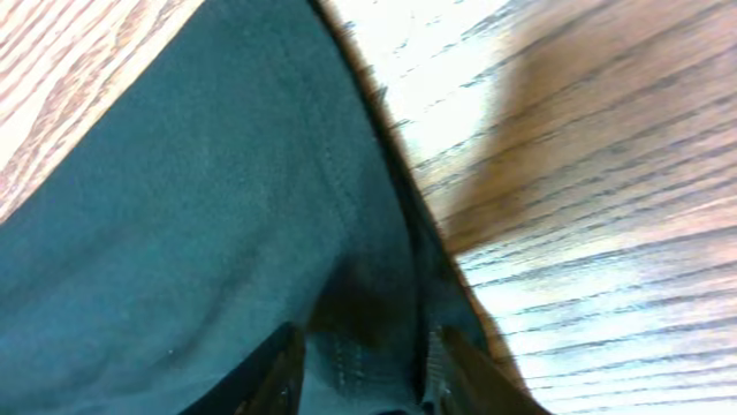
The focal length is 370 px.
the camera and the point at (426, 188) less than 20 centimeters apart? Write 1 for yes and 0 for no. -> 1
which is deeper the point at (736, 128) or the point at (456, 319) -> point at (456, 319)
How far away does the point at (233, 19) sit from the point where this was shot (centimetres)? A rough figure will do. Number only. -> 10
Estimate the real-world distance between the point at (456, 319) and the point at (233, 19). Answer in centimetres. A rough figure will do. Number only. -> 11
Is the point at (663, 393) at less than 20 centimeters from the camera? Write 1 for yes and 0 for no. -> 1
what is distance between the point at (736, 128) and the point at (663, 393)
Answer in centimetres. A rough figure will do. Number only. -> 8
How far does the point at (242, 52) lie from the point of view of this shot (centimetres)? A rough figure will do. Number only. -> 10
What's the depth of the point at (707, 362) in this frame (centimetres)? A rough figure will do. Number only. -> 10
